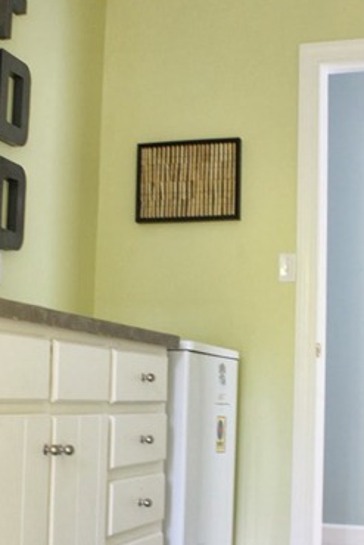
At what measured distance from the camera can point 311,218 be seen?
3679 mm

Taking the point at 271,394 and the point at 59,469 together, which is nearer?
the point at 59,469

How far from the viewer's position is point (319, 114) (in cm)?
372

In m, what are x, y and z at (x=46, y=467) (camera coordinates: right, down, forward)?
(-0.28, 0.41, 2.11)

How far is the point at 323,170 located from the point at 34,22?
1159 millimetres

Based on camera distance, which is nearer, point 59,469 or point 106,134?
point 59,469

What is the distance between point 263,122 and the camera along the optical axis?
379 cm

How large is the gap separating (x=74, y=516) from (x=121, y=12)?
7.78ft

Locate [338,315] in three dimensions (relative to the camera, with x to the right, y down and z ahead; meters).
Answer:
(0.78, 0.22, 5.06)

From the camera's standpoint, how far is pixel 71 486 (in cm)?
223

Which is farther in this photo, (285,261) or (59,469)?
(285,261)

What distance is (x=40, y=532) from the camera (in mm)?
2068

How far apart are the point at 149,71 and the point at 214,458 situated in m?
1.55

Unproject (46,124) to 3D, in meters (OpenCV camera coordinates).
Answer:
(-0.47, -0.51, 3.51)

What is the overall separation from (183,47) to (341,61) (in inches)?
24.1

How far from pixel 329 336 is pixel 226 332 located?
4.81ft

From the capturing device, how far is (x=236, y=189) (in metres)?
3.77

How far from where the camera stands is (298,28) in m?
3.79

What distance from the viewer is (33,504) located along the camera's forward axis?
80.1 inches

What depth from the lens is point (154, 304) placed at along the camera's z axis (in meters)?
3.82

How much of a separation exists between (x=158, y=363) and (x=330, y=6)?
164cm
